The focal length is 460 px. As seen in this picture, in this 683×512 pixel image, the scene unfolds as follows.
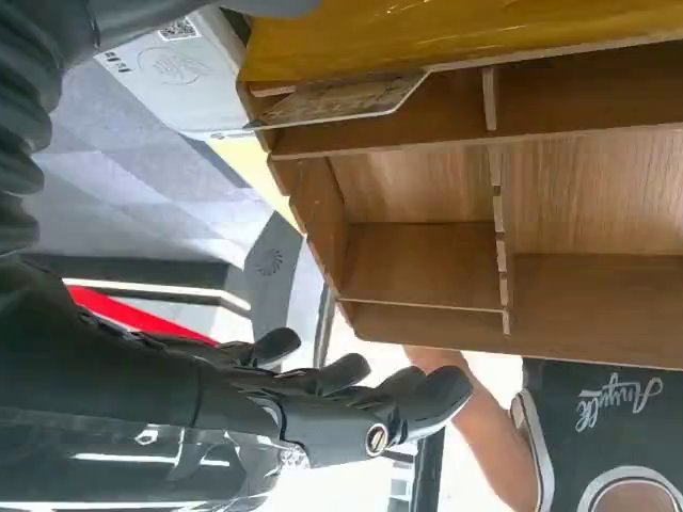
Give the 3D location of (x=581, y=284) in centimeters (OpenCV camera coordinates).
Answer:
(13.2, 1.6, 25.1)

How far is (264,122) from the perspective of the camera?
0.155 m

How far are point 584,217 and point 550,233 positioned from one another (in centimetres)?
2.0

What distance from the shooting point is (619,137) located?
20.4 cm

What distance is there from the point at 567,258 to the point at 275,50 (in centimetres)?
19.0

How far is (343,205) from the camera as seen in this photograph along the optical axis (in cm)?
28.5

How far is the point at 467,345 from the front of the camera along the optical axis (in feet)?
0.858

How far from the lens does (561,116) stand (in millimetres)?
163

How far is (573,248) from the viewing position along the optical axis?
0.841 ft

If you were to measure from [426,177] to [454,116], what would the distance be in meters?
0.070

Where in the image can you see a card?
(339, 101)

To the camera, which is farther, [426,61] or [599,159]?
[599,159]

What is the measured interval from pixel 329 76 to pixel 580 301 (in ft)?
0.586

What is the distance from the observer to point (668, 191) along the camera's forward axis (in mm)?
215

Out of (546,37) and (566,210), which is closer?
(546,37)

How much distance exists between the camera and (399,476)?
10.873ft

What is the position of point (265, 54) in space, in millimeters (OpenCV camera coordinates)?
(-32, -83, 192)

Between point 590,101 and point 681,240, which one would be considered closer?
point 590,101
